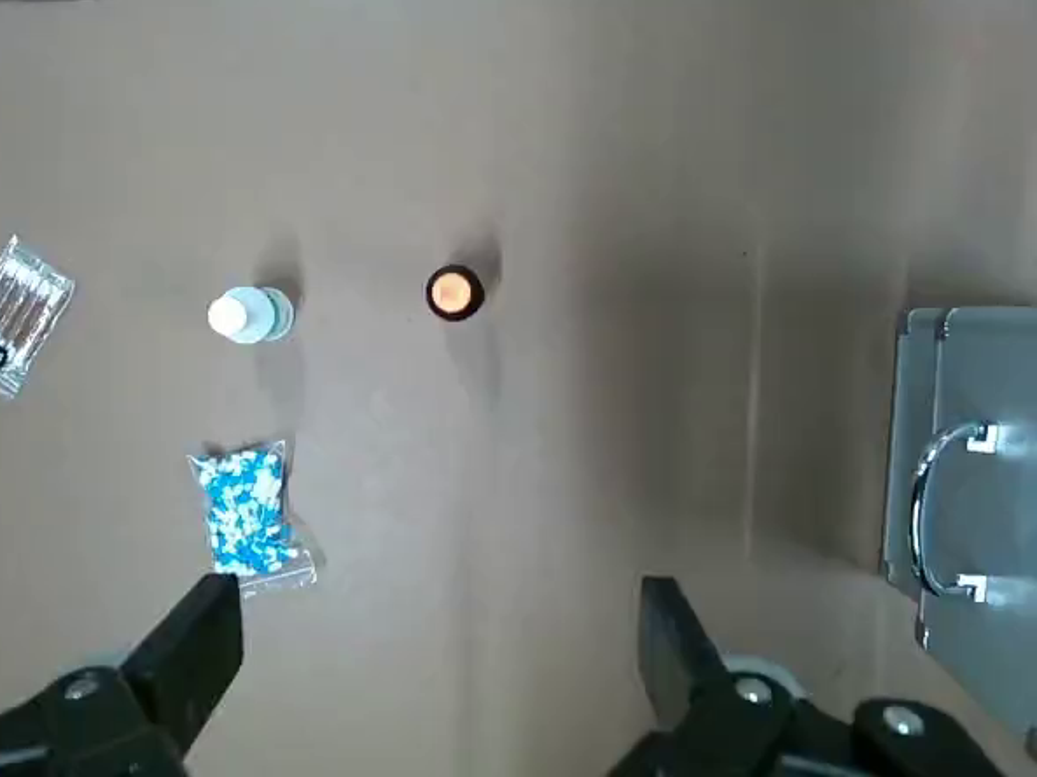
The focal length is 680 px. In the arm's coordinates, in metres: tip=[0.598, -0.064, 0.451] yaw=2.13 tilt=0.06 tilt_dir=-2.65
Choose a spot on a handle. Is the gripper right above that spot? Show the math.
Handle: pixel (980, 434)
Going straight down, the gripper lands at: (478, 390)
Error right in the image ≈ 0.321 m
Error up in the image ≈ -0.012 m
Image right, in the arm's axes = (cos(yaw), sin(yaw)) = (cos(2.13), sin(2.13)) = (-0.531, 0.848)
Image up, in the arm's axes = (-sin(yaw), cos(yaw)) = (-0.848, -0.531)
Move = error right · image right + error up · image up = 0.321 · (-0.531, 0.848) + (-0.012) · (-0.848, -0.531) = (-0.160, 0.279) m
Goal = tip + move = (0.598, -0.064) + (-0.160, 0.279) = (0.438, 0.215) m
Distance to move = √((-0.160)² + 0.279²) = 0.322 m
Lined up (within 0.02 m)? 0.322 ≥ 0.02, so no
